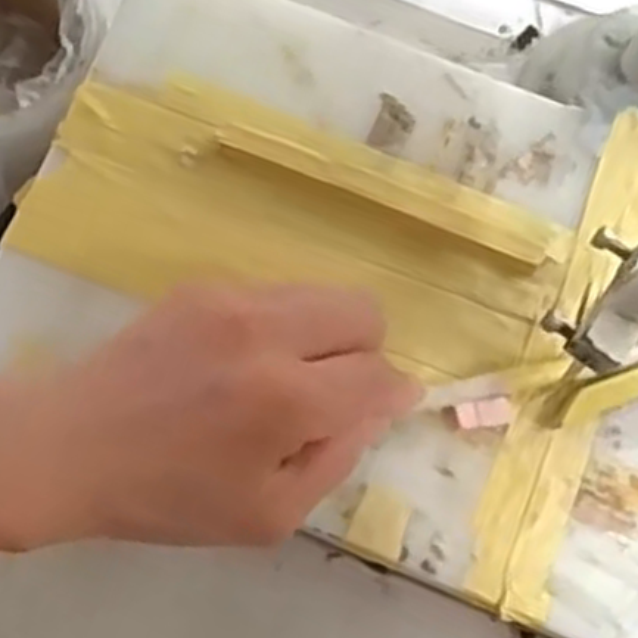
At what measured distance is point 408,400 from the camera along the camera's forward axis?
0.371m

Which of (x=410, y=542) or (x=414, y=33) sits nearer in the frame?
(x=410, y=542)

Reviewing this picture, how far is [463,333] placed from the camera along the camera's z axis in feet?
1.315

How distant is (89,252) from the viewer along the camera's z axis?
0.385 meters

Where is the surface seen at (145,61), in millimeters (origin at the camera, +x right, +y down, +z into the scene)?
(-69, -103, 399)

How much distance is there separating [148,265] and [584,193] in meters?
0.175

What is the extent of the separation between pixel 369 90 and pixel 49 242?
0.471ft

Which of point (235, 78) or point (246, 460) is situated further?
point (235, 78)

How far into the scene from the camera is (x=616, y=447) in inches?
15.68

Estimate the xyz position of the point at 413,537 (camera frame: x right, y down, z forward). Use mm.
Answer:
(33, 79, 376)

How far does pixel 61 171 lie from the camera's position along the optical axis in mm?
386

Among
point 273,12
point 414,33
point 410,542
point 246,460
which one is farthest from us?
point 414,33

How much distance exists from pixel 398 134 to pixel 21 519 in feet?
0.704

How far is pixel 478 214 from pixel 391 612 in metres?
0.166

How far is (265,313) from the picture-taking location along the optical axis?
32.0 centimetres

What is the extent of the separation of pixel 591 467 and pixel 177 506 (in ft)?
0.536

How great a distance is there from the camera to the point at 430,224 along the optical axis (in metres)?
0.406

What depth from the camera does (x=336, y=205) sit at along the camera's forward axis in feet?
1.318

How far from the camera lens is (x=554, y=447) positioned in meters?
0.392

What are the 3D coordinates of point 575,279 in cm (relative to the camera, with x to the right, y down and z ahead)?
(9.7, -1.5, 41.1)

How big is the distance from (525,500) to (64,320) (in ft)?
0.601

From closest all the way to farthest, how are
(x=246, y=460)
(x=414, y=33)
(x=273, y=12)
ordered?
(x=246, y=460) → (x=273, y=12) → (x=414, y=33)

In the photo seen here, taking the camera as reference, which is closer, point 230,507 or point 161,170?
point 230,507
